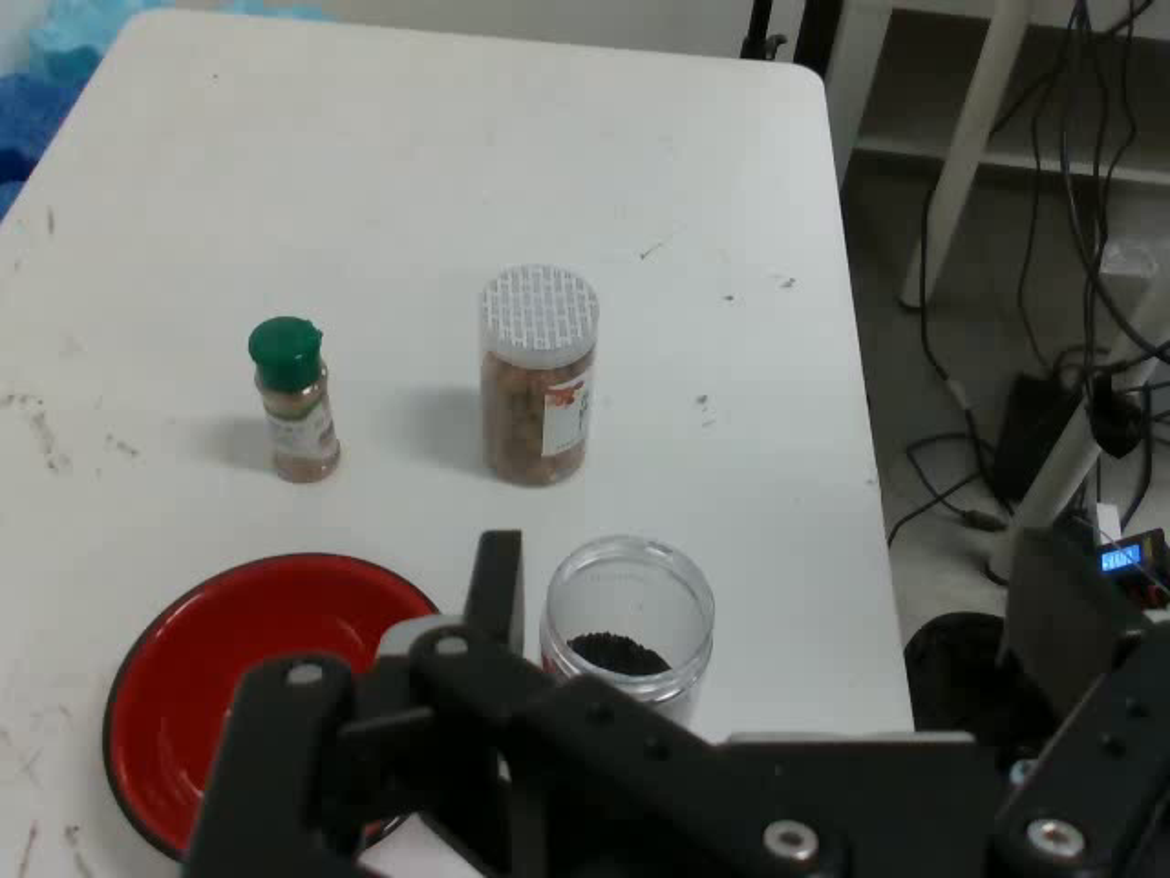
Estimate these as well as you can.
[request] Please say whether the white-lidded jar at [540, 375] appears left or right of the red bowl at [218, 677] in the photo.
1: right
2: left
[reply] 1: right
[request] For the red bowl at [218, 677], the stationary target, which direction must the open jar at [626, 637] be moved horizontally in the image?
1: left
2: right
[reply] 1: left
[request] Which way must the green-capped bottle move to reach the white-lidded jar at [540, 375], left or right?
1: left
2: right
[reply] 2: right
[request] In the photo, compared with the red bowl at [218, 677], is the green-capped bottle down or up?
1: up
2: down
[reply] 1: up
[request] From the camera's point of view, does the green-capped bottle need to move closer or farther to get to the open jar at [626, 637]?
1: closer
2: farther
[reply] 1: closer
